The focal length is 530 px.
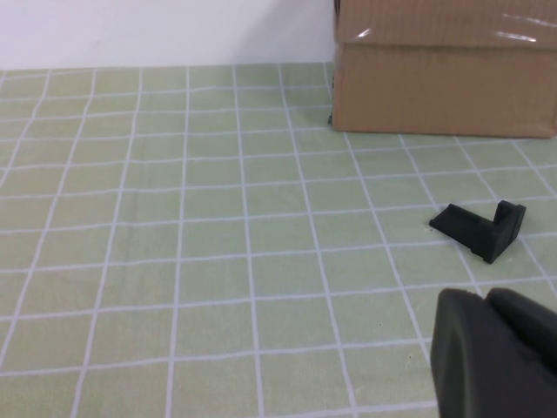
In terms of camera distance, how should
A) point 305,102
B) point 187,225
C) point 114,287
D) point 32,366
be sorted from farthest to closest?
point 305,102
point 187,225
point 114,287
point 32,366

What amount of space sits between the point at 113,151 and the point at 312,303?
239 mm

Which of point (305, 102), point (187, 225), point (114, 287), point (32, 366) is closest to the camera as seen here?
point (32, 366)

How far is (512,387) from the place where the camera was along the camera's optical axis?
71 millimetres

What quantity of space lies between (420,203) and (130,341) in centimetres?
23.6

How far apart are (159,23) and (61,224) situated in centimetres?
26.3

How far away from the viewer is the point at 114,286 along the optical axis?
348mm

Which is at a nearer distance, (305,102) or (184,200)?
(184,200)

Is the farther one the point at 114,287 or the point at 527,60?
the point at 527,60

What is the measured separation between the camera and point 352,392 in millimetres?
290

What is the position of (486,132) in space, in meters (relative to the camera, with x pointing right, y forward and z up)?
(0.186, 0.471, 0.078)

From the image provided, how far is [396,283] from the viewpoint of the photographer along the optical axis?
34.9 centimetres

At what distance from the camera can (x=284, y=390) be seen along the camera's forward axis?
11.43 inches

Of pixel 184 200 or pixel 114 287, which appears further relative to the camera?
pixel 184 200

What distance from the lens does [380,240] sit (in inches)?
14.92

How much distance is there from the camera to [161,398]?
0.29 m

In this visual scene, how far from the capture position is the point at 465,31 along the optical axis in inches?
16.16

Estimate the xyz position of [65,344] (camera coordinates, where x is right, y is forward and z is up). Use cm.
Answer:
(-12.4, 31.4, -7.3)

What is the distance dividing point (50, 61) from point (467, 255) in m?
0.47

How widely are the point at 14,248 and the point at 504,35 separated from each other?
0.40 meters

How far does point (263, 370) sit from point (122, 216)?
173 mm

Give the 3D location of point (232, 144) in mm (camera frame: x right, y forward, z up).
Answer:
(-38, 474, 68)

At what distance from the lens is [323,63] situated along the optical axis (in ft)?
1.94
